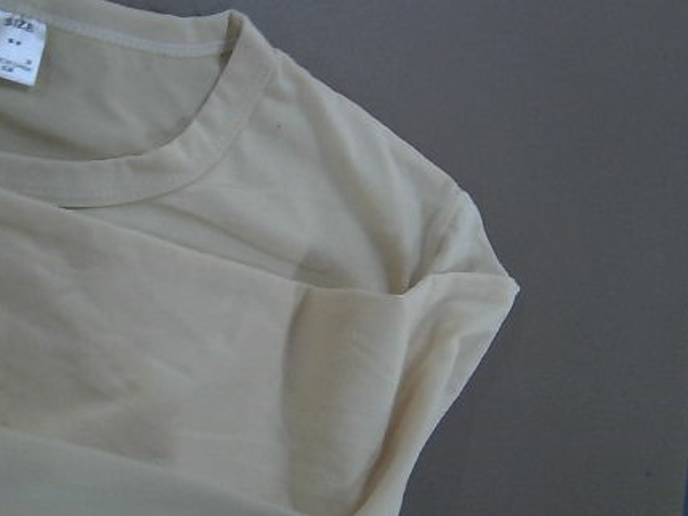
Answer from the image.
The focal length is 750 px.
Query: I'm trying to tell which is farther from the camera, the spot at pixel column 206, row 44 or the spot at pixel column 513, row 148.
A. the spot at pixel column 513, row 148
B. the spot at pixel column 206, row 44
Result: A. the spot at pixel column 513, row 148
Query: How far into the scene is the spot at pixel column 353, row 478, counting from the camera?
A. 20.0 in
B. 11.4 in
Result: B. 11.4 in
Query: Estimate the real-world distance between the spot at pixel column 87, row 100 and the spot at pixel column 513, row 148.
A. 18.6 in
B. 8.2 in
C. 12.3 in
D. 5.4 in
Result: B. 8.2 in
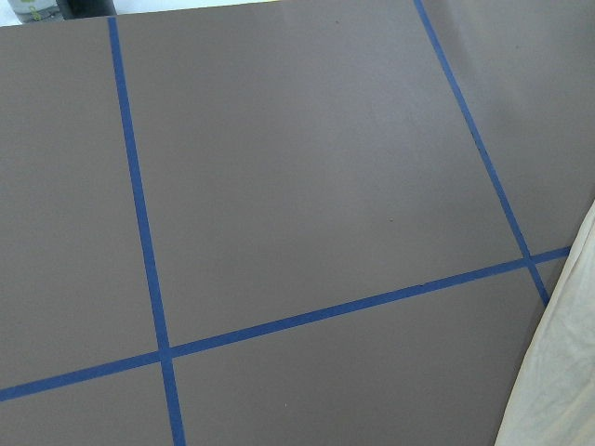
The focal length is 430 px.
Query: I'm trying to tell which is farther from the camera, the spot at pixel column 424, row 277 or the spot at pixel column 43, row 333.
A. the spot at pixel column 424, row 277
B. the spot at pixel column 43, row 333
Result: A. the spot at pixel column 424, row 277
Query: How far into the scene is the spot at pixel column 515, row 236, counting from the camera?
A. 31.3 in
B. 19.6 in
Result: B. 19.6 in
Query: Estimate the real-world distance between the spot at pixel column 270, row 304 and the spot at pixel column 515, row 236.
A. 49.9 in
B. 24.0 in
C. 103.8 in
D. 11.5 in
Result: D. 11.5 in
